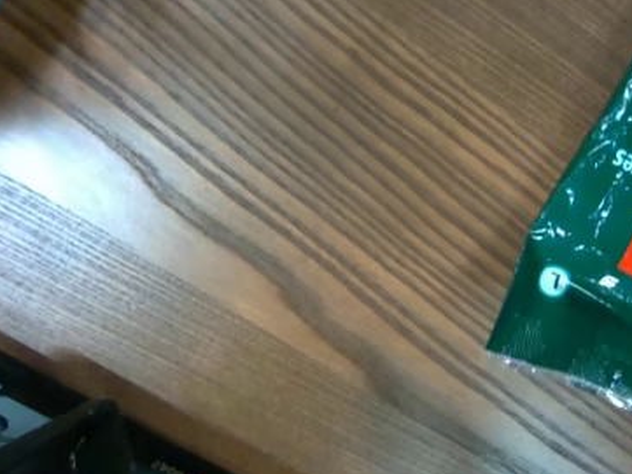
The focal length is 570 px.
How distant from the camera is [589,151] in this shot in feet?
0.774

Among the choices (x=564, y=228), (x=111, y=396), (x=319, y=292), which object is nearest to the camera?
(x=564, y=228)

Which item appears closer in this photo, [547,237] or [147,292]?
[547,237]

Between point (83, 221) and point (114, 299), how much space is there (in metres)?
0.041

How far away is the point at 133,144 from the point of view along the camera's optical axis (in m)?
0.270

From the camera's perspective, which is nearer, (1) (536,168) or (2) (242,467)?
(1) (536,168)

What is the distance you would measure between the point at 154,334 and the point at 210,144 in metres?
0.102

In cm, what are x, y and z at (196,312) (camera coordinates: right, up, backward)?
(-5.7, -3.7, -29.3)

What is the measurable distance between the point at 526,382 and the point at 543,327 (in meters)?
0.047

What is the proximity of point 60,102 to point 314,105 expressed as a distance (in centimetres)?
11.2

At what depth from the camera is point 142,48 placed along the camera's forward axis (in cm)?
25.6

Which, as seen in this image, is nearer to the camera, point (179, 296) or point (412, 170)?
point (412, 170)

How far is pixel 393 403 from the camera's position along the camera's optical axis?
0.973ft

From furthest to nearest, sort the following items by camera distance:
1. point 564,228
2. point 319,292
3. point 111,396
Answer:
point 111,396, point 319,292, point 564,228

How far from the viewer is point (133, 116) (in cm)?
26.6

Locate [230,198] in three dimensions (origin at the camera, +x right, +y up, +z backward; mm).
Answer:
(-38, 18, -273)

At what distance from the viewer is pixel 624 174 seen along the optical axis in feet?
0.764

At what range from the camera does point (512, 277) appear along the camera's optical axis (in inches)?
10.53

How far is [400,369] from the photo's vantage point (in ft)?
0.951

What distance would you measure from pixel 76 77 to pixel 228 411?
0.177 metres

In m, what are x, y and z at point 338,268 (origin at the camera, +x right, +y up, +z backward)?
(0.012, -0.015, -0.277)

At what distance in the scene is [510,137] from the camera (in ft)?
0.811

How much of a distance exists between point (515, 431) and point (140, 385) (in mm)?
198
